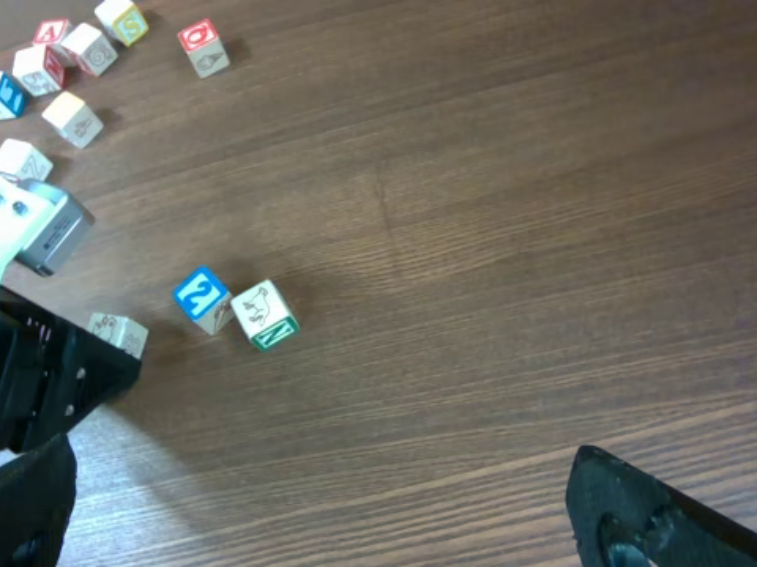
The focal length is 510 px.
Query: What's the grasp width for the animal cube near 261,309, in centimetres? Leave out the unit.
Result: 2.9
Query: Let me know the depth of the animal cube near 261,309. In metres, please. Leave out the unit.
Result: 0.320
